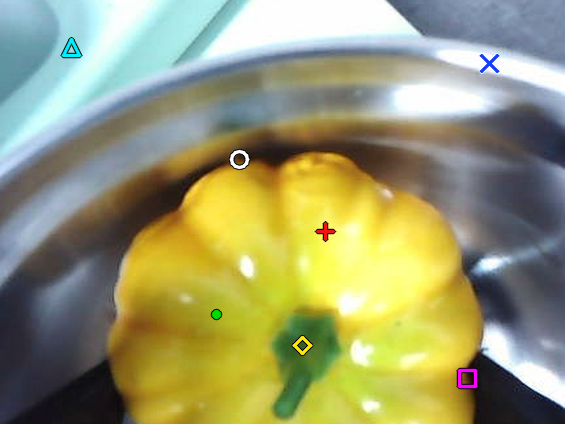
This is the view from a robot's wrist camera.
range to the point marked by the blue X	93 millimetres
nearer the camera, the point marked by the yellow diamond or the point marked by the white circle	the point marked by the yellow diamond
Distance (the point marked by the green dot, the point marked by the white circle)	32 millimetres
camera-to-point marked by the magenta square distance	110 millimetres
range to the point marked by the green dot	101 millimetres
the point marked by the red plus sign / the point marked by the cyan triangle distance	68 millimetres
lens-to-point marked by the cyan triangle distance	125 millimetres
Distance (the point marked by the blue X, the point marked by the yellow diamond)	54 millimetres
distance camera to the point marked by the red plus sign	101 millimetres
